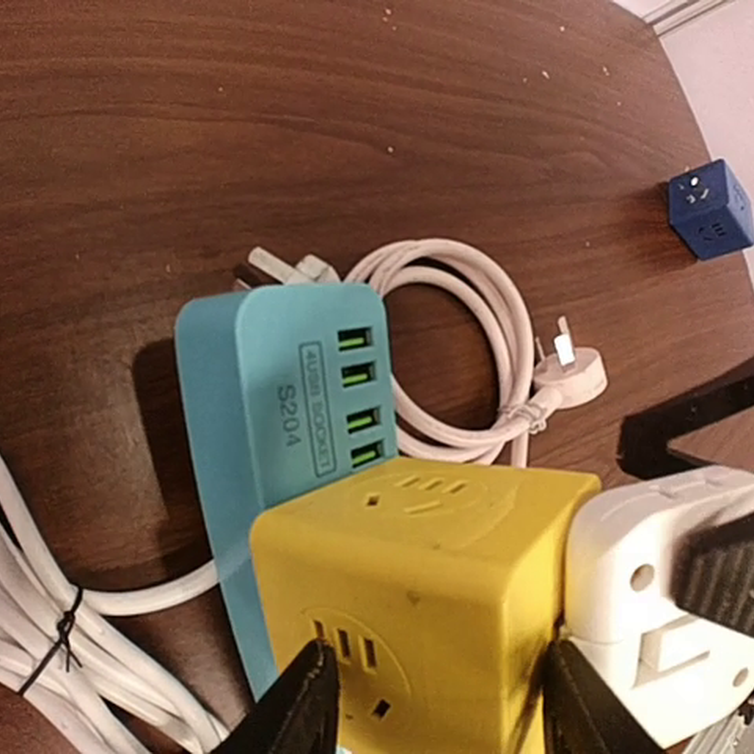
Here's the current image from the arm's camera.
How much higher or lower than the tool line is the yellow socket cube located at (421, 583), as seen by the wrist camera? 2.6 cm up in the wrist view.
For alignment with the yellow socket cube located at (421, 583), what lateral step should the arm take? That's 0.3 cm to the left.
